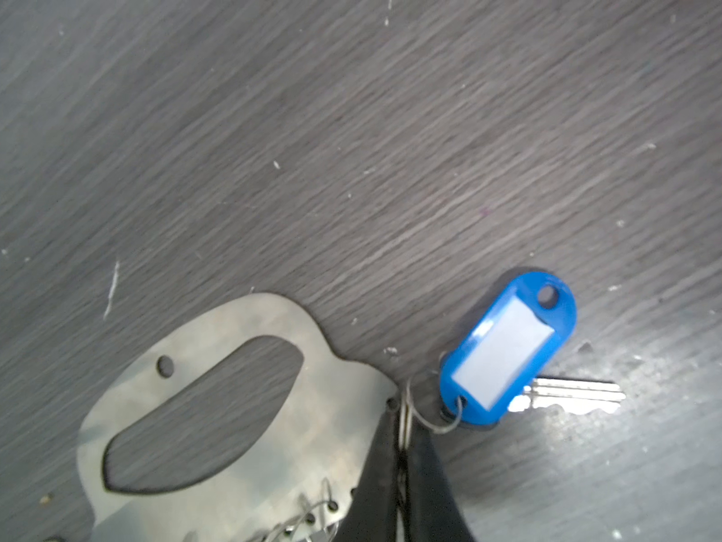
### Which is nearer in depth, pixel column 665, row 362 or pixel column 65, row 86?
pixel column 665, row 362

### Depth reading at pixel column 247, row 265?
approx. 115 mm

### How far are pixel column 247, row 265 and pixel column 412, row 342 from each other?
approx. 64 mm

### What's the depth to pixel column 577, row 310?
approx. 82 mm

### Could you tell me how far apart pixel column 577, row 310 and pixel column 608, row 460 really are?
approx. 43 mm

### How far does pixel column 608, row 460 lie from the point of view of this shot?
approx. 83 mm

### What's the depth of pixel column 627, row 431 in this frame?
approx. 81 mm

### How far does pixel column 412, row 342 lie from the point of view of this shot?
approx. 99 mm

